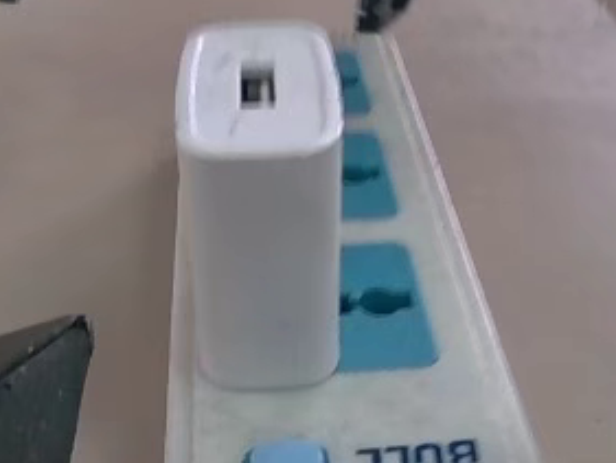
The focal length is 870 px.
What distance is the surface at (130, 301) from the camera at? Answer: 197 millimetres
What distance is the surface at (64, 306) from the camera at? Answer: 195 millimetres
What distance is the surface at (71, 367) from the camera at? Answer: 95 millimetres
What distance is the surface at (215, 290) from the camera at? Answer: 129 millimetres
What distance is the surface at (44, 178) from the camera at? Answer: 234 millimetres
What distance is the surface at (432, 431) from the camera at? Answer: 131 millimetres
